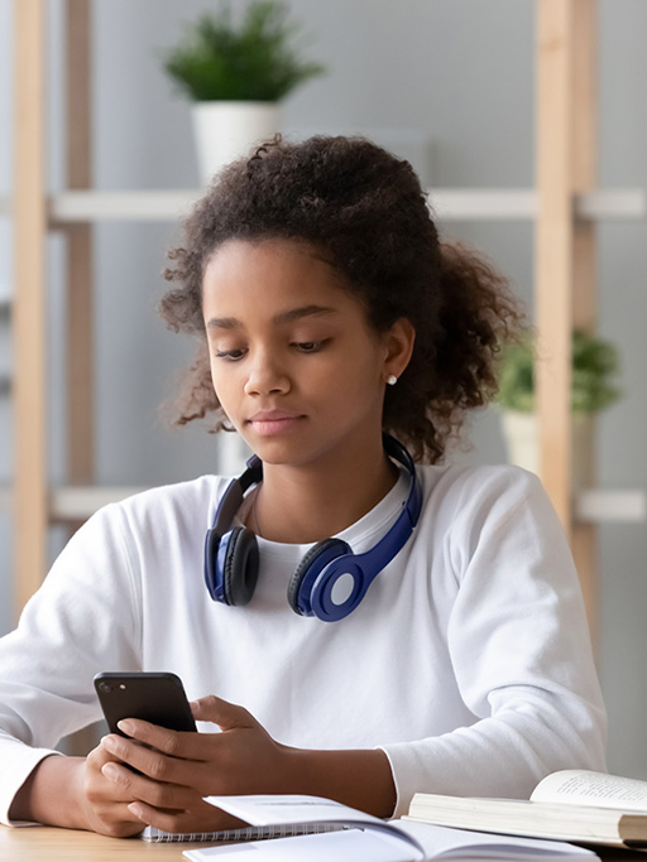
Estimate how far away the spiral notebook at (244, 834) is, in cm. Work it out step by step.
Endpoints: (142, 833), (345, 829)
Real size: about 15.4 cm
Size in pixels = sqrt((345 - 142)^2 + (833 - 829)^2) = 203 px
Focal length: about 3640 px
Depth = focal length * real size / size in pixels = 3640 * 15.4 / 203 = 276.1 cm
